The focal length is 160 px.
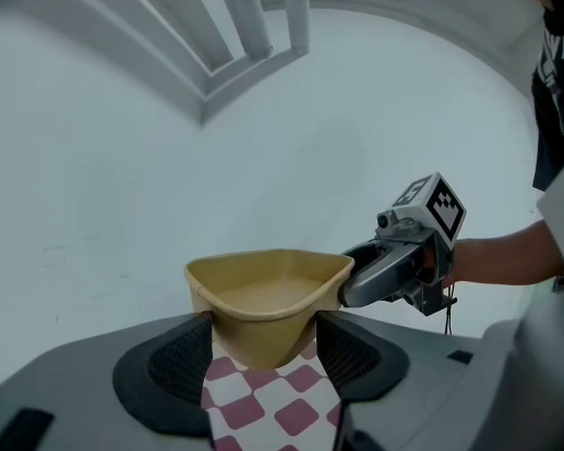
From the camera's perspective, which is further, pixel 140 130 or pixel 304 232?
pixel 304 232

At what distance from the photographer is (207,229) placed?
754mm

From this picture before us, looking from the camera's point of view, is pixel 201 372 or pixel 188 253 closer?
pixel 201 372

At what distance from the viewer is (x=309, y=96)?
67.8cm

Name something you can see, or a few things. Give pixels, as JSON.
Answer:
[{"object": "container", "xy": [265, 294]}]

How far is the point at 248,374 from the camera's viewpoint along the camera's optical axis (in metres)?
0.327

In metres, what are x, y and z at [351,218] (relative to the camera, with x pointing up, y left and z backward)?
(0.032, -0.299, -0.686)

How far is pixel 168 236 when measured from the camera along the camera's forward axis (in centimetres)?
58.6

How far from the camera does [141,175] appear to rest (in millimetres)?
433

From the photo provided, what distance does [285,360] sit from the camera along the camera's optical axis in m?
0.084

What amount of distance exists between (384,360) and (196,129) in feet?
3.180

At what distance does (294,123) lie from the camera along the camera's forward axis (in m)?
0.692

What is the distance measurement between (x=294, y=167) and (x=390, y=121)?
52.3 cm

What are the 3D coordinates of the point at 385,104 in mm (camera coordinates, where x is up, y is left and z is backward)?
(592, -514, -642)

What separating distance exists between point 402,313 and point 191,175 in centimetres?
107.2

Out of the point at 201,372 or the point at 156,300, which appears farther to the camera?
the point at 156,300

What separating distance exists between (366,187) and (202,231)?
786 millimetres

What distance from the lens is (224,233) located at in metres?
0.746
